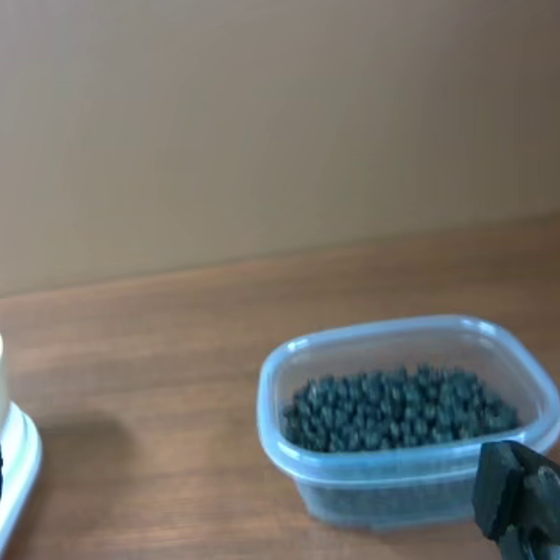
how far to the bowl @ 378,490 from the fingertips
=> Roughly 193 millimetres.
